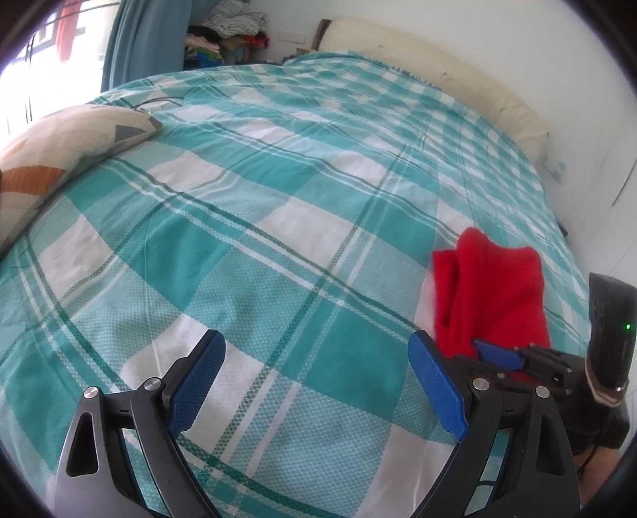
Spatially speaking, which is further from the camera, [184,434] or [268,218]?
[268,218]

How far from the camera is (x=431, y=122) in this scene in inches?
34.93

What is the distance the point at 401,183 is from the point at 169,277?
32.2cm

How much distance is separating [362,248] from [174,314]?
0.568 feet

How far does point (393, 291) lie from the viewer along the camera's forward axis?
0.691 feet

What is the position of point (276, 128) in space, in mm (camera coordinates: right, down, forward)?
(-67, -229, 367)

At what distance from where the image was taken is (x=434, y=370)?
82mm

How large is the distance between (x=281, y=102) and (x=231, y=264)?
1.625 feet

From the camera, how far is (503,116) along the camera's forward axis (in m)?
0.937

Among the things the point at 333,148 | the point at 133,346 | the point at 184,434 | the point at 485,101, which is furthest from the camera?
the point at 485,101

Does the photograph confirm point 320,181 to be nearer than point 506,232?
Yes

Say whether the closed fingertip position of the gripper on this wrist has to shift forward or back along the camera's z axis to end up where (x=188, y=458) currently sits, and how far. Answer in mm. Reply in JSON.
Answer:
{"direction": "back", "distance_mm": 41}

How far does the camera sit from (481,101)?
0.945 metres

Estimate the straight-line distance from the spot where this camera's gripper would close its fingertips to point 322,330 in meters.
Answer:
0.040

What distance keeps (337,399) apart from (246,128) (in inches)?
15.45

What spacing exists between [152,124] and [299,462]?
455 millimetres

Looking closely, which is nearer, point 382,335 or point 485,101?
point 382,335

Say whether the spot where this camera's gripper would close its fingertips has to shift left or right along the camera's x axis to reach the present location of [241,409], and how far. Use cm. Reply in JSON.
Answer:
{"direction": "left", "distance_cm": 4.3}

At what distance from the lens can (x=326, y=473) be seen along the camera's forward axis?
104 millimetres

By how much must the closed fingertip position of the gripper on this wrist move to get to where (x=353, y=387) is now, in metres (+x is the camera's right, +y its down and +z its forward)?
(0.025, 0.046, 0.015)

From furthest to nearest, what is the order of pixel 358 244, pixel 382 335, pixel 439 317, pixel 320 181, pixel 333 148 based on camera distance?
pixel 333 148, pixel 320 181, pixel 358 244, pixel 439 317, pixel 382 335

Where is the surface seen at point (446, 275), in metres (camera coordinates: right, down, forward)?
(0.135, 0.011, 0.227)

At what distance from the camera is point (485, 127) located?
937 millimetres

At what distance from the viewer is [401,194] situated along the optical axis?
314 millimetres

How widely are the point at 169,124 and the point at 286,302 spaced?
15.13 inches

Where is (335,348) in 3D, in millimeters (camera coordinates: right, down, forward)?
(14, 57, 162)

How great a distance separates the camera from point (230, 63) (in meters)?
1.269
